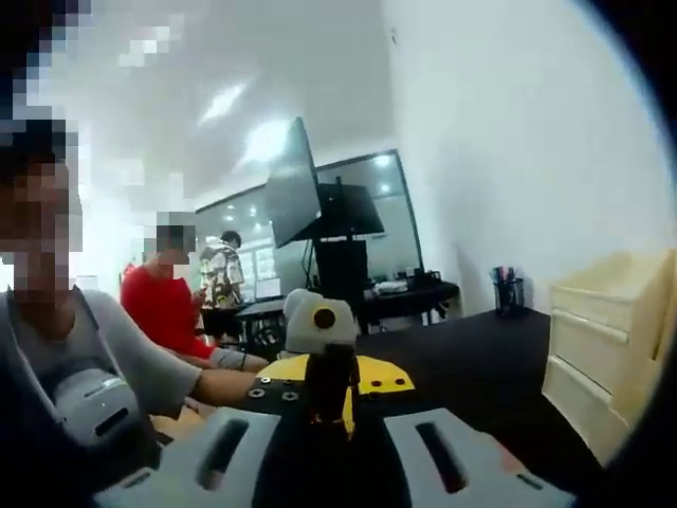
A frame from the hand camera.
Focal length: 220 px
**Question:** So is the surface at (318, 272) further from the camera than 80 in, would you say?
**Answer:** no

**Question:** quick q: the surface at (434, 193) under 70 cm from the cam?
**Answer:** no

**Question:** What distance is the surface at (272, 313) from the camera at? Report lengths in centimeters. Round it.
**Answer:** 69 cm

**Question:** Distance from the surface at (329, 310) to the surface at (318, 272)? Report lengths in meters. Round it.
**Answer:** 0.79 m

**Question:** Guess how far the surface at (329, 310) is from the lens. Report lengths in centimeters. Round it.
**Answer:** 22 cm

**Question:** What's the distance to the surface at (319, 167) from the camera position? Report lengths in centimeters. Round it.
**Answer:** 279 cm

